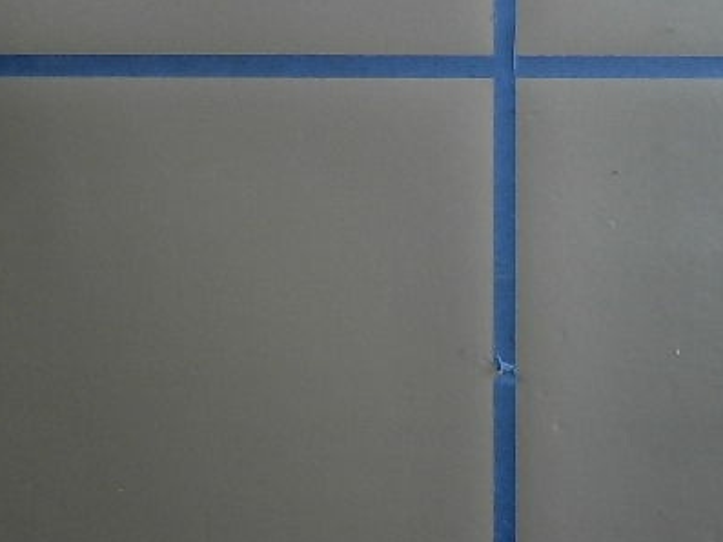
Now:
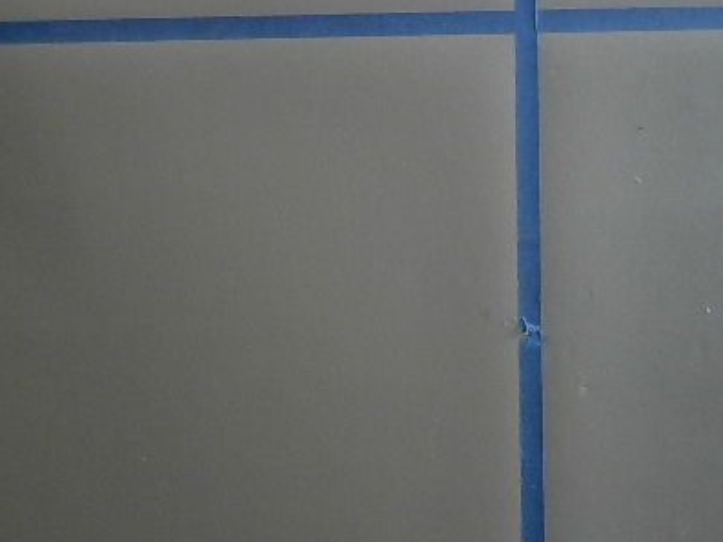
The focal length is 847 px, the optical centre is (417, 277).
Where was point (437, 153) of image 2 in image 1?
[416, 194]
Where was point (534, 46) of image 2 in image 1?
[512, 90]
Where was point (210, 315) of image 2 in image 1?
[188, 349]
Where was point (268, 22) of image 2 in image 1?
[251, 61]
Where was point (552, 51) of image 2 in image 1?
[530, 96]
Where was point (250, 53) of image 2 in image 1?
[233, 91]
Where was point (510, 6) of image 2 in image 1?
[490, 51]
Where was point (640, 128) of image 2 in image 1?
[614, 173]
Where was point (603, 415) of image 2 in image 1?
[575, 453]
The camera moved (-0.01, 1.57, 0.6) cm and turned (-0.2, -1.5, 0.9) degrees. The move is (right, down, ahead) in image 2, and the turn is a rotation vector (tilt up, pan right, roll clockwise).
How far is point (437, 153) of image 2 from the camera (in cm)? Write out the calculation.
Same point in image 1: (416, 194)
Lens distortion: small
With the camera's turn undone = (416, 194) rotated by (0.2, 1.5, -0.9) degrees = (437, 191)
Shift in y = 191 − 153 = 38 px
Pixels from centre = 191 − 277 = -86 px
Depth = (focal length × move down − pixels from centre × move ahead) ÷ shift = (847 × 1.57 − (-86) × 0.6) ÷ 38 = (1329.79 − (-51.6)) ÷ 38 = 1381.39 ÷ 38 = 36.4 cm
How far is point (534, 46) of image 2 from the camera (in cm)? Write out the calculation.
Same point in image 1: (512, 90)
Lens distortion: small
With the camera's turn undone = (512, 90) rotated by (0.2, 1.5, -0.9) degrees = (532, 85)
Shift in y = 85 − 46 = 39 px
Pixels from centre = 85 − 277 = -192 px
Depth = (focal length × move down − pixels from centre × move ahead) ÷ shift = (847 × 1.57 − (-192) × 0.6) ÷ 39 = (1329.79 − (-115.2)) ÷ 39 = 1444.99 ÷ 39 = 37.1 cm
